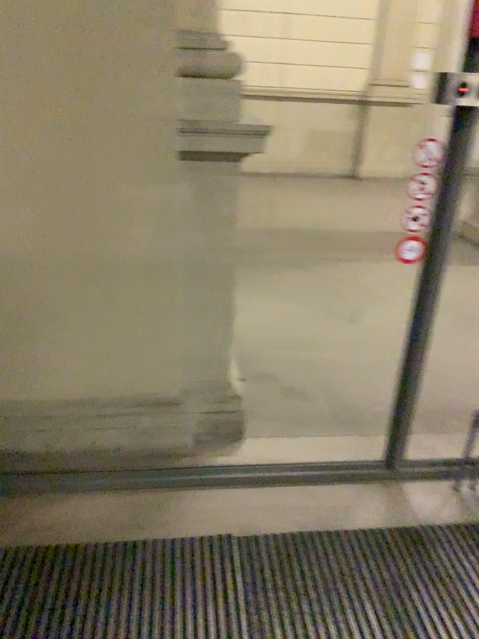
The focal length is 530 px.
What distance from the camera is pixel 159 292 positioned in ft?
6.70

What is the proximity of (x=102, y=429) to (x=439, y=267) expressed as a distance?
146cm

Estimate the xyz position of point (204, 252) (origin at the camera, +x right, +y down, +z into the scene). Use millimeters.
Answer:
(-132, -235, 2061)

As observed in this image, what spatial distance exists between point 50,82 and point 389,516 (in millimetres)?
1917

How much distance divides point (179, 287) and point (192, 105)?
66 cm

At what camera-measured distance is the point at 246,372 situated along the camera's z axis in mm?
2943

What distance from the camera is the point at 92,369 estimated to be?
7.00 feet

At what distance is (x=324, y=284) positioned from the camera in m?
4.26

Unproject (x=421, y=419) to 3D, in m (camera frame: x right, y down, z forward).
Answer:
(0.89, 0.52, 2.57)

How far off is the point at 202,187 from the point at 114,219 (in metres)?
0.34

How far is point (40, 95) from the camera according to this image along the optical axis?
1708mm

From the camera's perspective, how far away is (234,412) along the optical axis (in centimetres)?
236

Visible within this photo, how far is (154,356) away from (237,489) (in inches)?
24.1

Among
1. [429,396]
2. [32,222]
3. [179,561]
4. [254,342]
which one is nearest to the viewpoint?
[179,561]

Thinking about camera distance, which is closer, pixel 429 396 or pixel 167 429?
pixel 167 429

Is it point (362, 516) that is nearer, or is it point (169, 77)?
point (169, 77)

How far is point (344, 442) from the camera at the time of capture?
239cm

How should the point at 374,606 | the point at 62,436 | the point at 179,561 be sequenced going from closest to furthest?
the point at 374,606
the point at 179,561
the point at 62,436

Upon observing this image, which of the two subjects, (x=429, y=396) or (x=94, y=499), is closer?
(x=94, y=499)

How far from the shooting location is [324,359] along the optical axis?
10.1ft

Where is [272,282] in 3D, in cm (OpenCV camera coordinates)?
(27, -24, 425)

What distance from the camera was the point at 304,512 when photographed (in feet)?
6.44

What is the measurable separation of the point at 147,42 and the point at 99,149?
373 millimetres
